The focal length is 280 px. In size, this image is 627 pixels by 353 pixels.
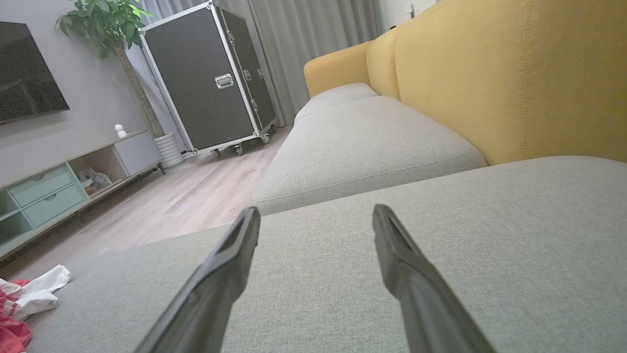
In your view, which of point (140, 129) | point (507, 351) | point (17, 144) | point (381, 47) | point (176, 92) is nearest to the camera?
point (507, 351)

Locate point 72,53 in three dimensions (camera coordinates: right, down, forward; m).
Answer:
(-2.255, -1.155, 2.587)

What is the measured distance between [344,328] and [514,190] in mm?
277

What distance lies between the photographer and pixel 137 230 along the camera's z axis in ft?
5.399

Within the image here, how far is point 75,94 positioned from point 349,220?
10.491 ft

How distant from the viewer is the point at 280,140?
287.1 cm

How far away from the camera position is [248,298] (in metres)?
0.276

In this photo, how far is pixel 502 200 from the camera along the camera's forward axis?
325 millimetres

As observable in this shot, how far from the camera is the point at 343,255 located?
30.2 centimetres

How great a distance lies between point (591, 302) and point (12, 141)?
2994 mm

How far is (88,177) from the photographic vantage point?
232.1cm

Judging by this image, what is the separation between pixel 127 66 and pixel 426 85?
10.345 ft

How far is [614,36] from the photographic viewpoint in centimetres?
43.8

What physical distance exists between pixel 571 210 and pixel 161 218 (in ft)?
6.299

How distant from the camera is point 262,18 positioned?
130.53 inches

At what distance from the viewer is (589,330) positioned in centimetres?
16.8

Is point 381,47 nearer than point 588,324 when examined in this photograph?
No

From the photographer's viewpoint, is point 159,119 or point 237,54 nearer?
point 237,54

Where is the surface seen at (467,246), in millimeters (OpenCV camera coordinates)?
(150, 68, 267)

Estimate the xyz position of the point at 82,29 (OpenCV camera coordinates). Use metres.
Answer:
(-2.204, -1.406, 2.649)

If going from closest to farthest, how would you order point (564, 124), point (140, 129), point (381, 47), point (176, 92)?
point (564, 124) < point (381, 47) < point (176, 92) < point (140, 129)

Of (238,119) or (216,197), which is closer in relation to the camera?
(216,197)

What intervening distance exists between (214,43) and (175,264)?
2468 mm
